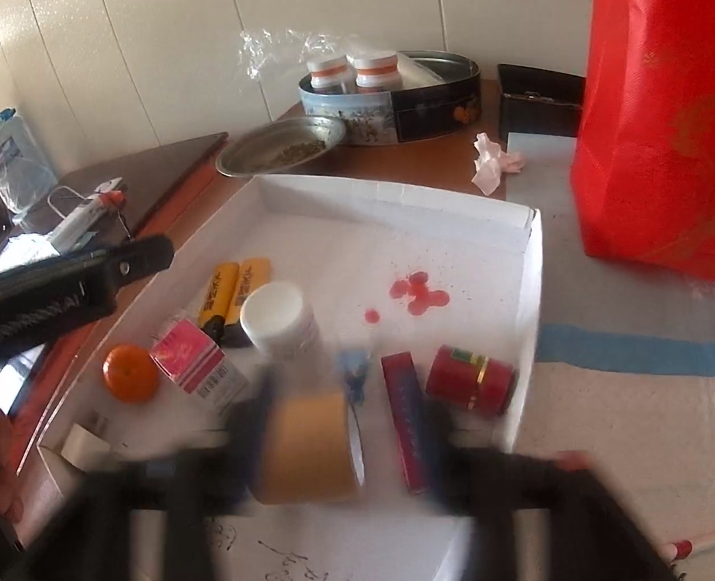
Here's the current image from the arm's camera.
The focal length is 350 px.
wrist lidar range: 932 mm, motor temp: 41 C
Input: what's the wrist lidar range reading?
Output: The wrist lidar range reads 932 mm.
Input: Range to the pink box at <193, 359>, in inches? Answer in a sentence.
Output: From the lens, the pink box at <193, 359> is about 6.6 inches away.
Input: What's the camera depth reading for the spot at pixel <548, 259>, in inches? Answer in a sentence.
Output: Measured from the camera, the spot at pixel <548, 259> is 9.4 inches away.
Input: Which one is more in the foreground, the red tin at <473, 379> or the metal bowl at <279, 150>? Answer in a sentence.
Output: Of the red tin at <473, 379> and the metal bowl at <279, 150>, nearest the camera position is the red tin.
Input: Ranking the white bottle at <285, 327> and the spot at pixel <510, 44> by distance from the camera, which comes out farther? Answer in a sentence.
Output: Measured from the camera, the farther of the white bottle at <285, 327> and the spot at pixel <510, 44> is the spot at pixel <510, 44>.
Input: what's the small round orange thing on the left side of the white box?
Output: It looks like a mandarin or similar small citrus fruit.
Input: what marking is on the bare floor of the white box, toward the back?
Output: red splotches and specks
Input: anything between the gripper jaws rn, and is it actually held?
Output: A tan roll that looks like tape sits between the blurry jaws, but I can't tell from this frame whether it's being gripped.
